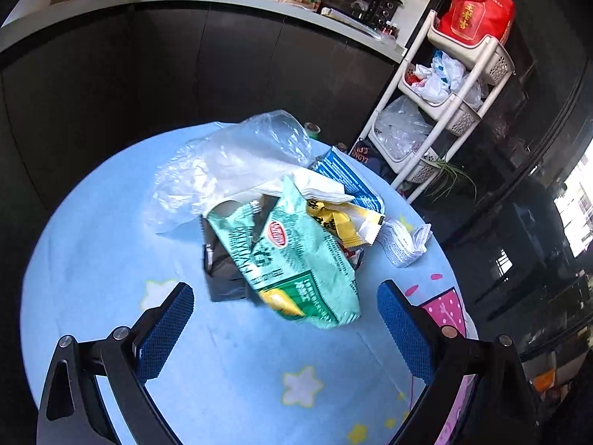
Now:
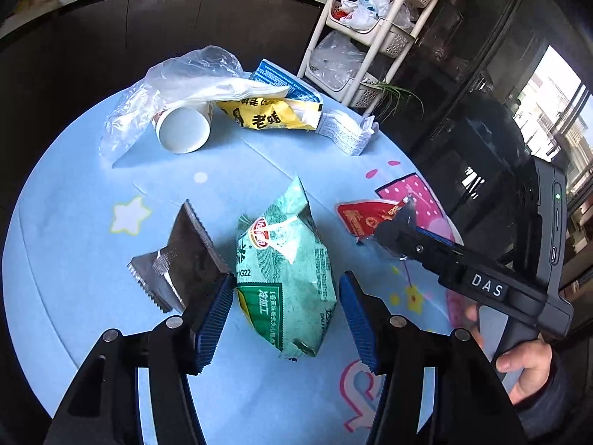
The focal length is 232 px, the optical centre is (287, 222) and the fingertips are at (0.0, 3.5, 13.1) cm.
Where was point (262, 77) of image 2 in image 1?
[328, 170]
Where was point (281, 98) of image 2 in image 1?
[343, 207]
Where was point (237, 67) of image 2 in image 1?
[308, 148]
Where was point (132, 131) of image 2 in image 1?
[180, 215]
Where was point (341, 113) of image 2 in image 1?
[400, 223]
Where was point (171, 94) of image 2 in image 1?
[228, 184]
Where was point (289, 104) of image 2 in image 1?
[350, 213]
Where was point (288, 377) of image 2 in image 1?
out of view
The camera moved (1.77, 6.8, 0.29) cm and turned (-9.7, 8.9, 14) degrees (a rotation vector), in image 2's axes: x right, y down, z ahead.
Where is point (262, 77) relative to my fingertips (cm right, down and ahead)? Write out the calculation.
Same point in image 1: (328, 170)
Lens distortion: too large to triangulate
Estimated depth ≈ 23.2 cm
Right of the camera ≈ -2.9 cm
Down from the camera ≈ -16.9 cm
Offset = (right, down, depth) − fingertips = (-2.9, -16.9, 23.2) − (0.0, 3.5, 13.1) = (-2.9, -20.4, 10.1) cm
Between the fingers? no
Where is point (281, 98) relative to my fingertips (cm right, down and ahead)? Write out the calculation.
Same point in image 1: (343, 207)
Lens distortion: too large to triangulate
Estimated depth ≈ 22.3 cm
Right of the camera ≈ -0.7 cm
Down from the camera ≈ -13.2 cm
Offset = (right, down, depth) − fingertips = (-0.7, -13.2, 22.3) − (0.0, 3.5, 13.1) = (-0.7, -16.7, 9.2) cm
Between the fingers? no
